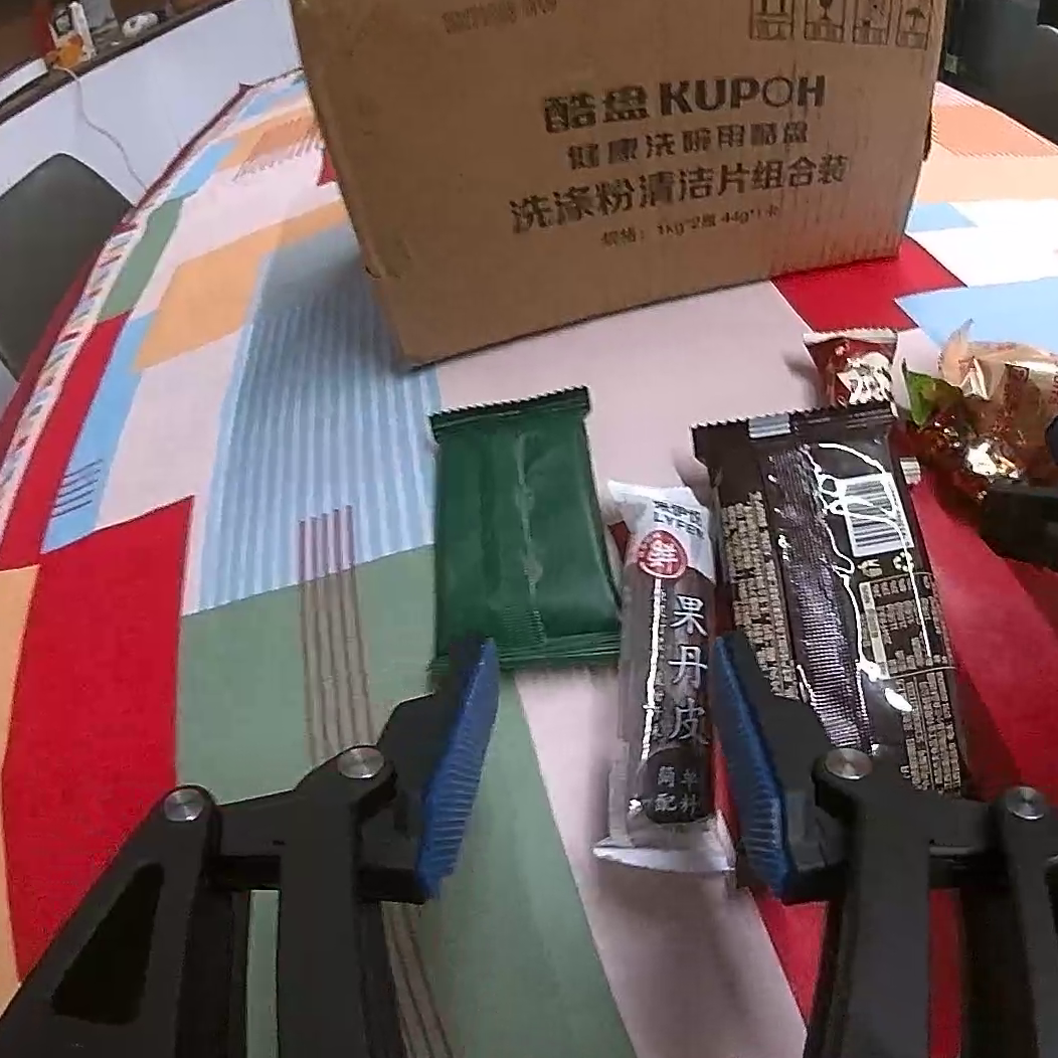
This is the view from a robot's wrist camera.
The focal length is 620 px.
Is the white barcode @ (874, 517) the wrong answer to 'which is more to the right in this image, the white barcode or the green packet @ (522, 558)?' no
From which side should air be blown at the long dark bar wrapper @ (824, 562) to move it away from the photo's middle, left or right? left
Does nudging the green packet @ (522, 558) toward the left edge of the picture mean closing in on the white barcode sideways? no
